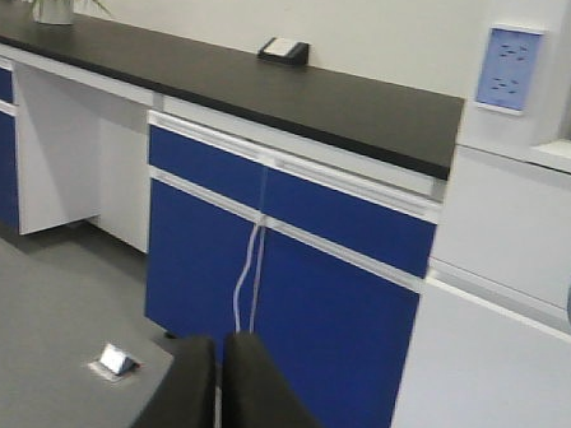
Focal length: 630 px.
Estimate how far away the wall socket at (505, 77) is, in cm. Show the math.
Actual span ~ 10.4 cm
Edges: (498, 110), (517, 29)
Span in pixels = sqrt((517 - 498)**2 + (110 - 29)**2) = 83 px
Distance = focal length * actual span / span in pixels = 630 * 10.4 / 83 = 78.9 cm
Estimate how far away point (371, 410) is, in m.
1.326
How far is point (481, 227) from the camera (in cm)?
92.2
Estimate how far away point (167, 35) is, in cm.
242.5
